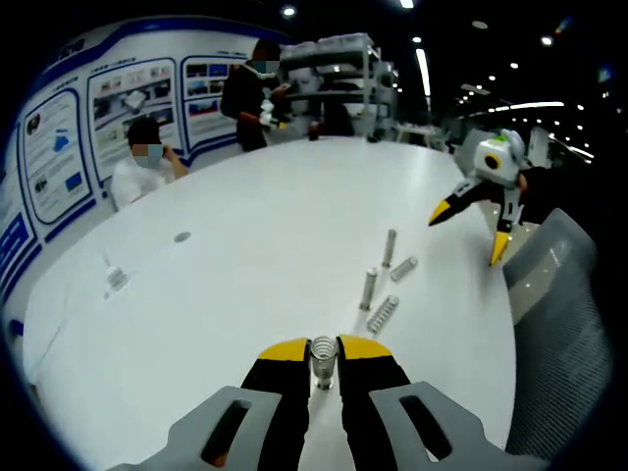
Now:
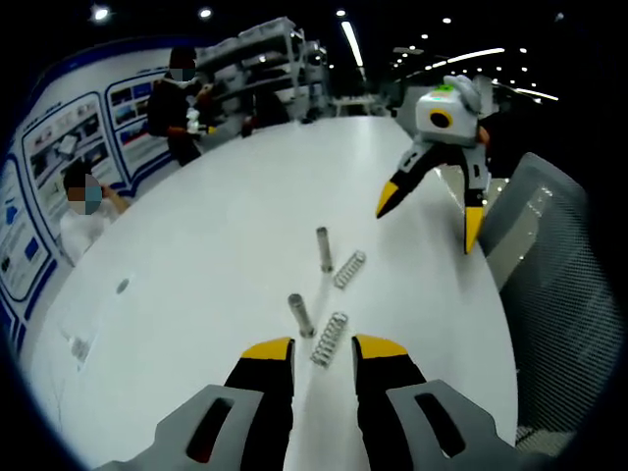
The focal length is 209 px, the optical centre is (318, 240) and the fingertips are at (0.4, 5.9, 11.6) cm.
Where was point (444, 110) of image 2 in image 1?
[495, 155]
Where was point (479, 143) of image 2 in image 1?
[517, 187]
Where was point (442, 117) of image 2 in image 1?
[493, 160]
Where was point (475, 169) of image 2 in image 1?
[510, 206]
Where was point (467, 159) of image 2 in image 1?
[505, 197]
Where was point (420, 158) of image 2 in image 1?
[471, 189]
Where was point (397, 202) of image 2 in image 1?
[448, 217]
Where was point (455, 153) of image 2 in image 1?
[498, 192]
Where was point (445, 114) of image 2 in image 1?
[496, 159]
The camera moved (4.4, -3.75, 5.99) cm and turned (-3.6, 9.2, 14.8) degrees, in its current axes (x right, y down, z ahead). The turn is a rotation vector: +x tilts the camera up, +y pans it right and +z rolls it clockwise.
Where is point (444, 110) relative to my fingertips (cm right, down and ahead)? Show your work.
Same point in image 1: (495, 155)
Lens distortion: too large to triangulate
Estimated depth ≈ 16.3 cm
Right of the camera ≈ 13.7 cm
Down from the camera ≈ -14.2 cm
Offset = (right, down, depth) - fingertips = (13.7, -14.2, 16.3) - (0.4, 5.9, 11.6) = (13.3, -20.1, 4.7) cm
Between the fingers? no
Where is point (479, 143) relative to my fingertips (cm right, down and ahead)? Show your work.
Same point in image 1: (517, 187)
Lens distortion: too large to triangulate
Estimated depth ≈ 16.6 cm
Right of the camera ≈ 18.5 cm
Down from the camera ≈ -11.1 cm
Offset = (right, down, depth) - fingertips = (18.5, -11.1, 16.6) - (0.4, 5.9, 11.6) = (18.1, -17.0, 5.0) cm
Between the fingers? no
